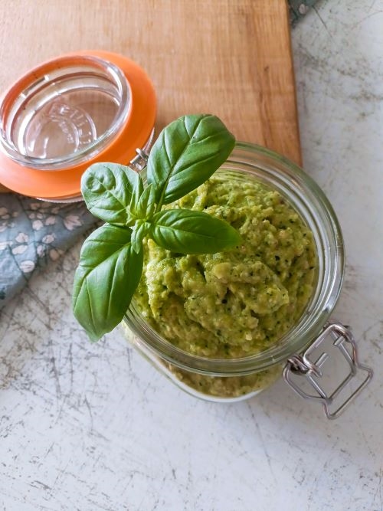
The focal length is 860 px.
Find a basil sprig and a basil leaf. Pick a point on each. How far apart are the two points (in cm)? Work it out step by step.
Basil sprig: pixel (148, 217), depth ≈ 35.8 cm
Basil leaf: pixel (105, 279), depth ≈ 35.4 cm
Difference in the image plane ≈ 3.1 cm
Depth difference = 35.8 − 35.4 = 0.4 cm
Distance = √(difference in the image plane² + depth difference²) = √(3.1² + 0.4²) = 3.1 cm
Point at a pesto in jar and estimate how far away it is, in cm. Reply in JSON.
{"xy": [234, 276], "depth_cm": 35.7}
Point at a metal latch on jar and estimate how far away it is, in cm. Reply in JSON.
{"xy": [316, 371], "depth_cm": 37.8}
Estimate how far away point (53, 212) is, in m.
0.482
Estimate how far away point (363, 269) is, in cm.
46.1
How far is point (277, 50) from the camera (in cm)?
49.8
